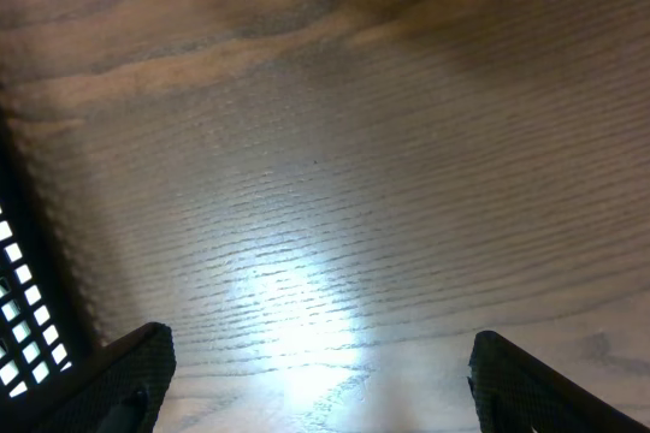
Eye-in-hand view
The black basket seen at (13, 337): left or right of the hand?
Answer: Left
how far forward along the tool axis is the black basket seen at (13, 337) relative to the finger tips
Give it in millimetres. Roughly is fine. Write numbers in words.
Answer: Seventy-two millimetres
